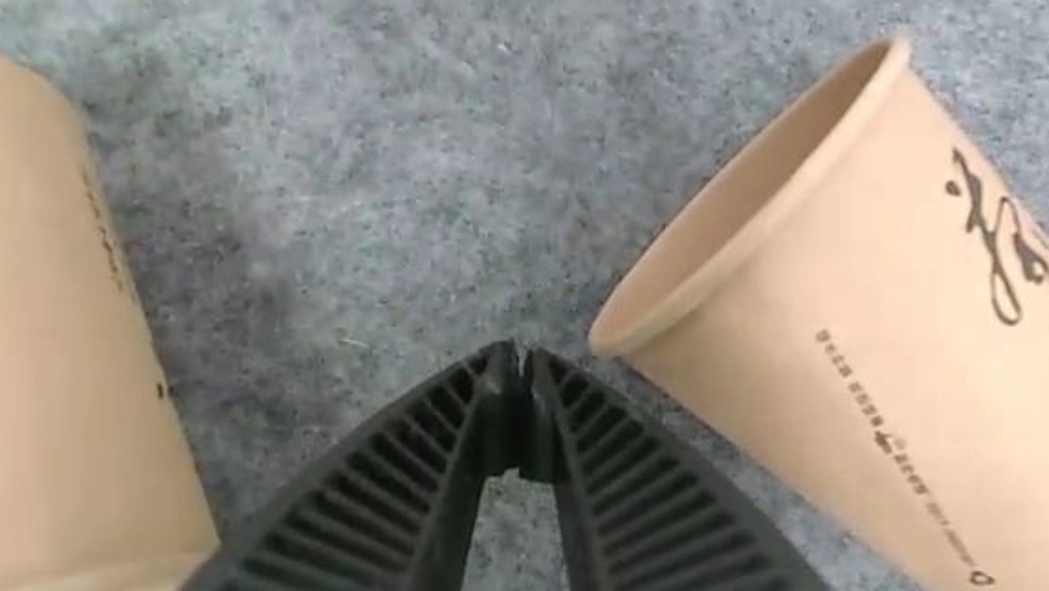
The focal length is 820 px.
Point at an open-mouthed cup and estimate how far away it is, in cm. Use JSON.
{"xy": [894, 331], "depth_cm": 11.5}
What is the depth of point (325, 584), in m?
0.084
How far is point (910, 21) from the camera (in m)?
0.212
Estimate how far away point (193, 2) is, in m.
0.179
